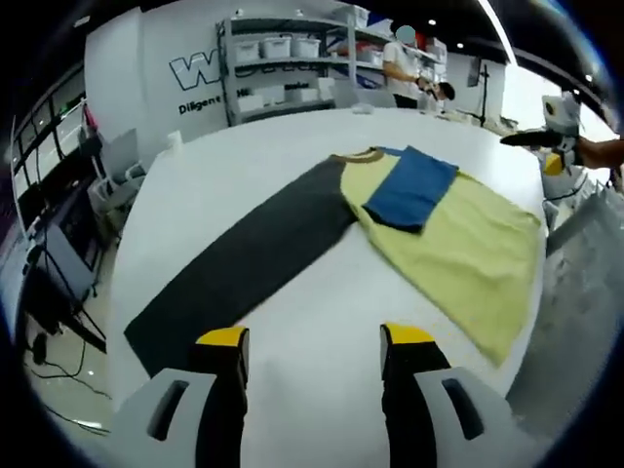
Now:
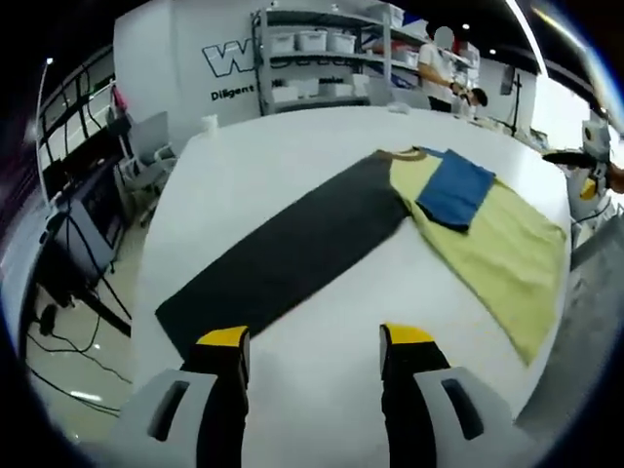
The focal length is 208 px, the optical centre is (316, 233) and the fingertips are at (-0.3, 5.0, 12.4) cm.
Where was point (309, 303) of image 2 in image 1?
[254, 315]
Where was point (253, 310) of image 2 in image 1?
[205, 324]
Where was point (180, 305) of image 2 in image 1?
[146, 325]
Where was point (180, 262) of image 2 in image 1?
[144, 282]
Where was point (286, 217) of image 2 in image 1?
[235, 233]
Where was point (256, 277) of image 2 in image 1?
[208, 292]
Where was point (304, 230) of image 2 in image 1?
[252, 244]
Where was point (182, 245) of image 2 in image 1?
[146, 265]
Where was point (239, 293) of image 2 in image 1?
[193, 309]
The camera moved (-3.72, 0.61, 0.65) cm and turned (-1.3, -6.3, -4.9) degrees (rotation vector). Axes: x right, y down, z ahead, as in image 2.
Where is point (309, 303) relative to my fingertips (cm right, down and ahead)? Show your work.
In image 1: (254, 315)
Lens distortion: too large to triangulate
Depth ≈ 16.9 cm
Right of the camera ≈ -0.6 cm
Down from the camera ≈ 5.9 cm
From the fingertips = (right, down, depth) - fingertips = (-0.6, 5.9, 16.9) - (-0.3, 5.0, 12.4) = (-0.3, 0.9, 4.5) cm
Between the fingers? no
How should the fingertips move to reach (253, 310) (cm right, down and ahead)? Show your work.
In image 1: (205, 324)
Lens distortion: too large to triangulate
Depth ≈ 16.4 cm
Right of the camera ≈ -5.4 cm
Down from the camera ≈ 6.6 cm
From the fingertips = (right, down, depth) - fingertips = (-5.4, 6.6, 16.4) - (-0.3, 5.0, 12.4) = (-5.1, 1.6, 4.0) cm
Between the fingers? no
